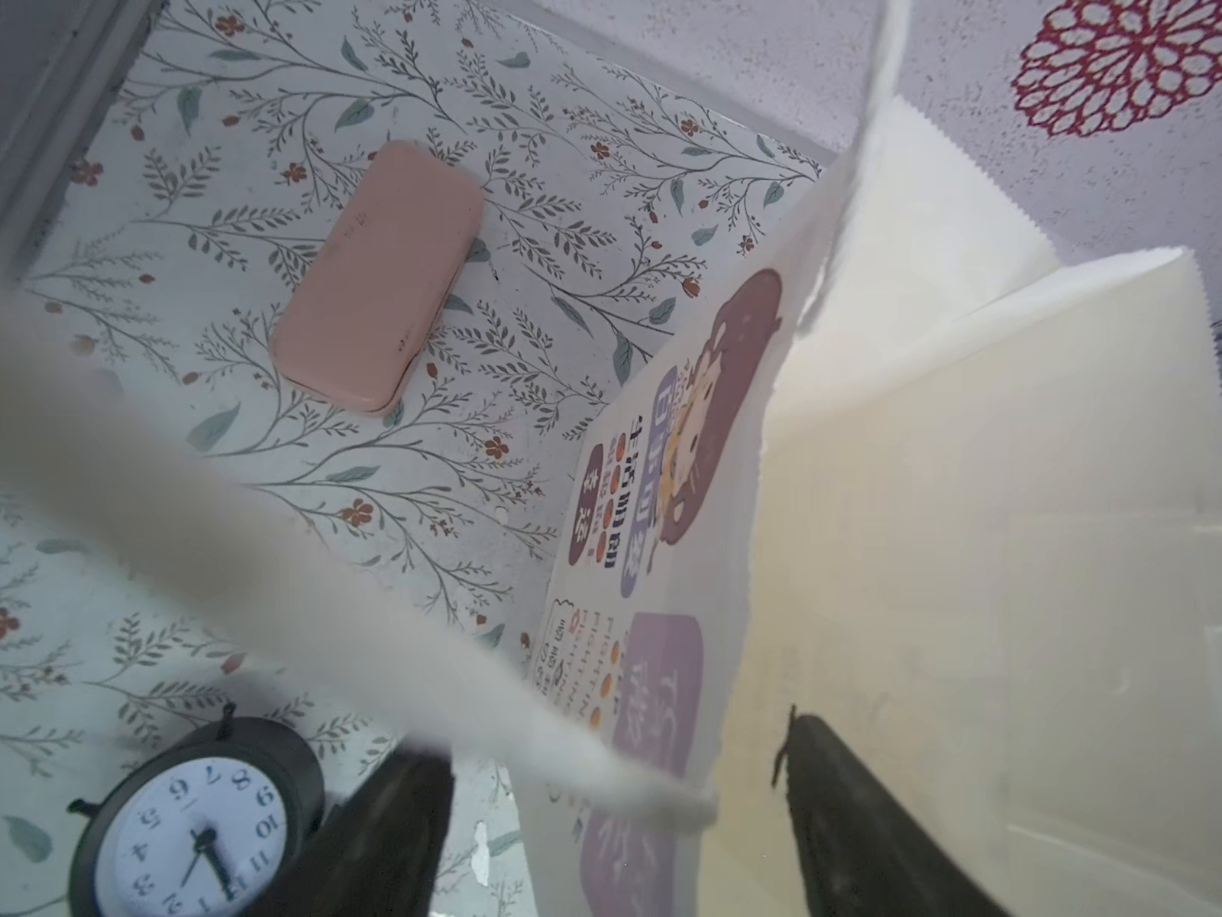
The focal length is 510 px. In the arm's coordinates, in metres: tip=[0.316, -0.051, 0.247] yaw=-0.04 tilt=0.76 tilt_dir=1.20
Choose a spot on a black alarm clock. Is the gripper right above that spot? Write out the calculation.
Black alarm clock: pixel (196, 832)
Going straight down, the gripper lands at: (503, 637)
Gap right in the image ≈ -0.136 m
Gap up in the image ≈ -0.075 m
Image right, in the arm's axes = (cos(yaw), sin(yaw)) = (cos(-0.04), sin(-0.04)) = (0.999, -0.040)
Image up, in the arm's axes = (-sin(yaw), cos(yaw)) = (0.040, 0.999)
Move = gap right · image right + gap up · image up = -0.136 · (0.999, -0.040) + (-0.075) · (0.040, 0.999) = (-0.139, -0.069) m
Goal = tip + move = (0.316, -0.051) + (-0.139, -0.069) = (0.177, -0.120) m
Length of the move = √((-0.139)² + (-0.069)²) = 0.155 m
Lined up (within 0.02 m)? 0.155 ≥ 0.02, so no
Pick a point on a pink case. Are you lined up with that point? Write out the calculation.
Pink case: pixel (349, 338)
Going straight down, the gripper lands at: (503, 637)
Gap right in the image ≈ -0.098 m
Gap up in the image ≈ 0.160 m
Image right, in the arm's axes = (cos(yaw), sin(yaw)) = (cos(-0.04), sin(-0.04)) = (0.999, -0.040)
Image up, in the arm's axes = (-sin(yaw), cos(yaw)) = (0.040, 0.999)
Move = gap right · image right + gap up · image up = -0.098 · (0.999, -0.040) + 0.160 · (0.040, 0.999) = (-0.092, 0.164) m
Goal = tip + move = (0.316, -0.051) + (-0.092, 0.164) = (0.224, 0.113) m
Length of the move = √((-0.092)² + 0.164²) = 0.188 m
Lined up (within 0.02 m)? 0.188 ≥ 0.02, so no
